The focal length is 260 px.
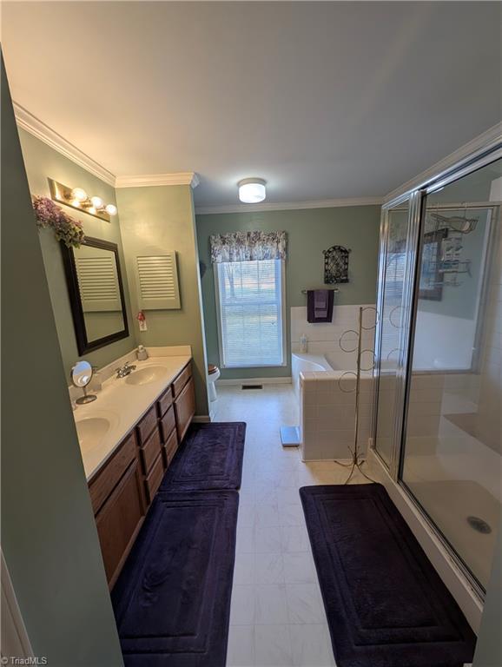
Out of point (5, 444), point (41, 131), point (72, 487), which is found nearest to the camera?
point (5, 444)

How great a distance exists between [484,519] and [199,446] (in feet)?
6.95

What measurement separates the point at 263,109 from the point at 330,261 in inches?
90.4

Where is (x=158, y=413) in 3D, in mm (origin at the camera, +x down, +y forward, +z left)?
(592, 1949, 682)

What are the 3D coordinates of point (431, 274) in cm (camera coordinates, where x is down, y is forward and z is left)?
(-44, 197, -134)

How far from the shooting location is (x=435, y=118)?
1.68m

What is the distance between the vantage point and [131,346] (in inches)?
105

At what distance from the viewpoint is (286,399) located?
3.47 m

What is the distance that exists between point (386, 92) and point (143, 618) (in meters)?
2.95

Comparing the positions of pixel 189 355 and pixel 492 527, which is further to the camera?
pixel 189 355

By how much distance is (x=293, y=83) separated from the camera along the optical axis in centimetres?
134

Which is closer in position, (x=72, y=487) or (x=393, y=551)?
(x=72, y=487)

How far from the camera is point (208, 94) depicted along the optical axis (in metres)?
1.39

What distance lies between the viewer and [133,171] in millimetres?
2303

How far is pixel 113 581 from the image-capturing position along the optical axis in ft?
4.43

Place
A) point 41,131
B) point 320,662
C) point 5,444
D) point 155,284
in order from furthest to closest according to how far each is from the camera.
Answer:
point 155,284, point 41,131, point 320,662, point 5,444

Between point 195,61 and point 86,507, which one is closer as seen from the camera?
point 86,507

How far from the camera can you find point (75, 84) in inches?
51.0

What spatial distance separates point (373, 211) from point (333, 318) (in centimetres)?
148

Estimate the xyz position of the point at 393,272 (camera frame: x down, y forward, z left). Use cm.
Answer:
(-44, 190, -102)

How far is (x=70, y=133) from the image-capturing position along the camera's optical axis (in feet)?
5.54

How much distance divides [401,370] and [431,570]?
109 centimetres

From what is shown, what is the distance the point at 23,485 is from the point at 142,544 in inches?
56.6
